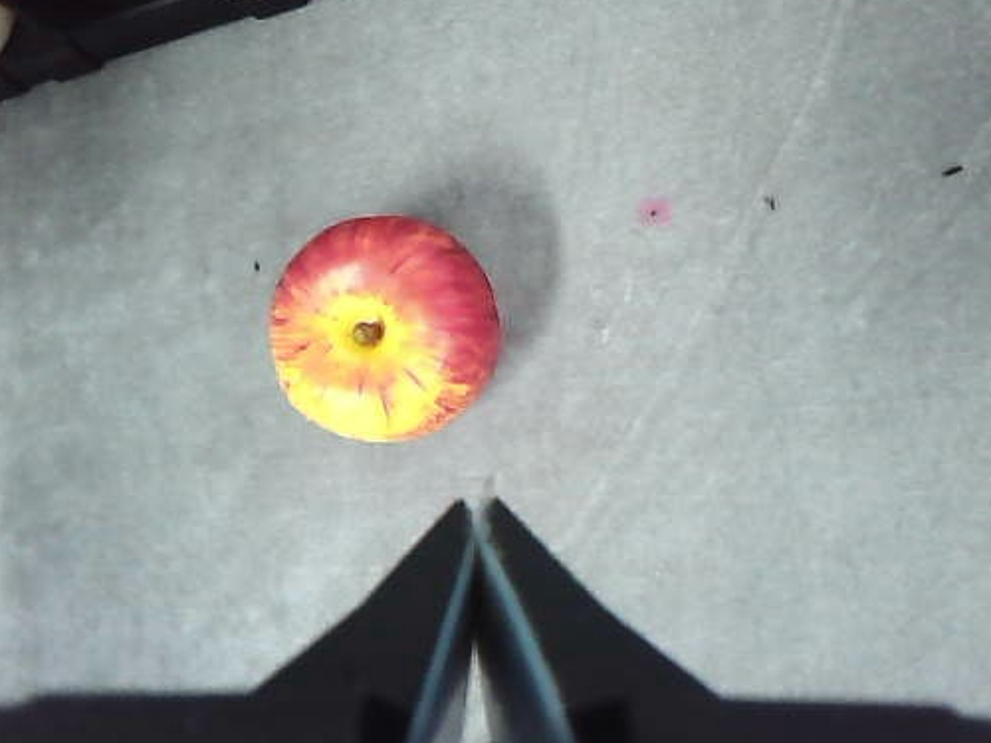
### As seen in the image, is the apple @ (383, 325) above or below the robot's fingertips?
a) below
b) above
b

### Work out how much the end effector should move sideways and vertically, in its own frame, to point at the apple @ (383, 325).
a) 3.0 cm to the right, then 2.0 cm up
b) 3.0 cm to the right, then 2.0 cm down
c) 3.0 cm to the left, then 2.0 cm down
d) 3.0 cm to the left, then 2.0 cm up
c

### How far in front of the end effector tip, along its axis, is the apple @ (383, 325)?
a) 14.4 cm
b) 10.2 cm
a

